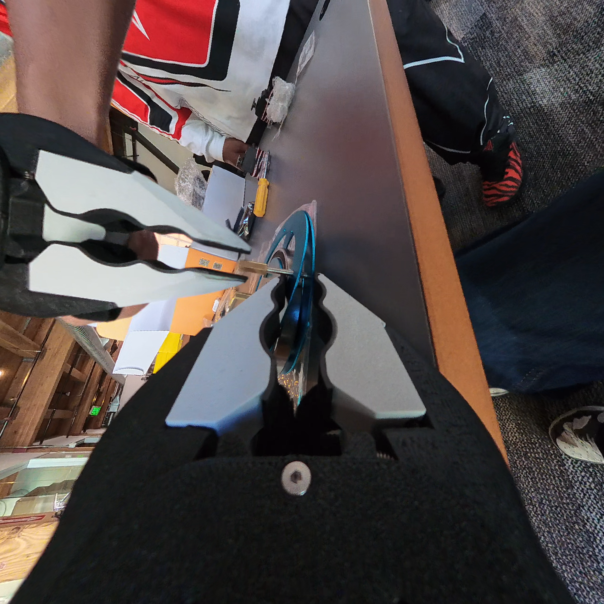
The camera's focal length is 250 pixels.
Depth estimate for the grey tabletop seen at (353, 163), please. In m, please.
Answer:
0.185
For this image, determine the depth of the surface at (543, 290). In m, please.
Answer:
0.220
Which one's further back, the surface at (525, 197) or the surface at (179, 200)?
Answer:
surface at (525, 197)
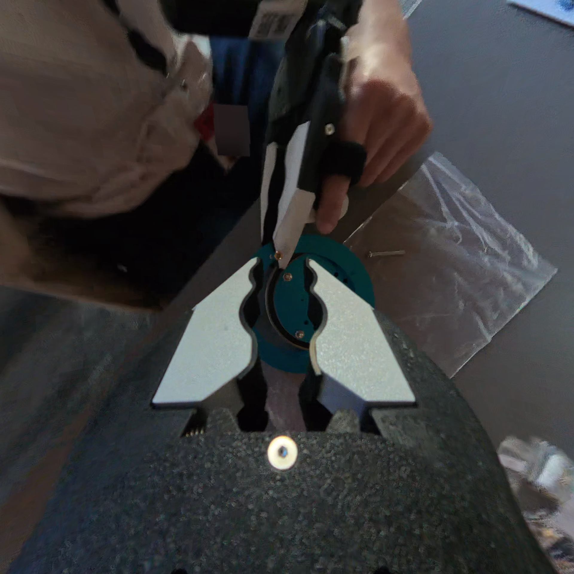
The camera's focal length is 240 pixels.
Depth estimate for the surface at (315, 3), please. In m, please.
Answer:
0.144
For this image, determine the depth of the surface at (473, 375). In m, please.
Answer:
0.244
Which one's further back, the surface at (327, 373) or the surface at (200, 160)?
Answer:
surface at (200, 160)
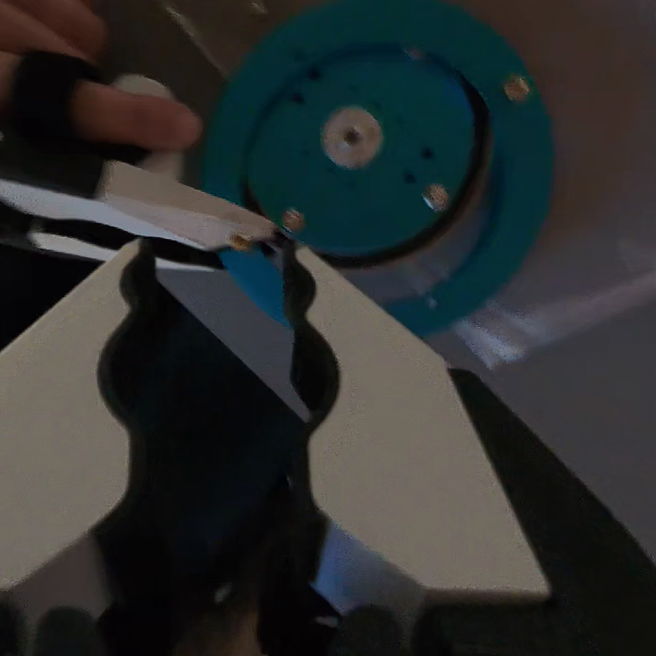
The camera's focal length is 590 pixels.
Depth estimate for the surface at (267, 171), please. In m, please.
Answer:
0.213
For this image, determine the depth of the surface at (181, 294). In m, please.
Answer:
0.271
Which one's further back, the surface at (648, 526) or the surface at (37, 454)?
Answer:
surface at (648, 526)
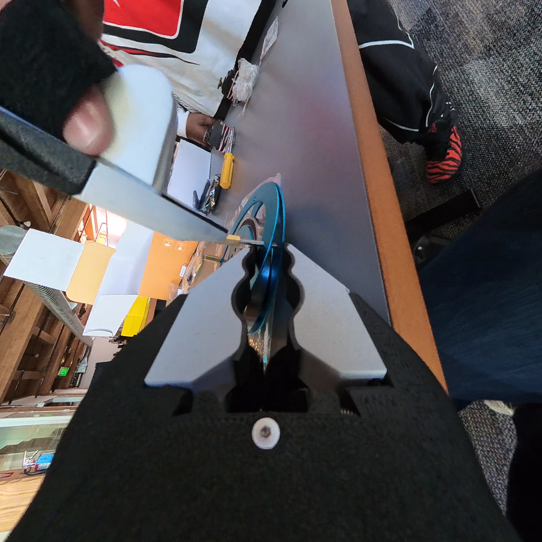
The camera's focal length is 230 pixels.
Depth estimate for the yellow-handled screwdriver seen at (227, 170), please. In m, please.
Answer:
0.388
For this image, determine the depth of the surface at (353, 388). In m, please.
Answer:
0.063
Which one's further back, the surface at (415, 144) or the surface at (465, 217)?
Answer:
surface at (415, 144)
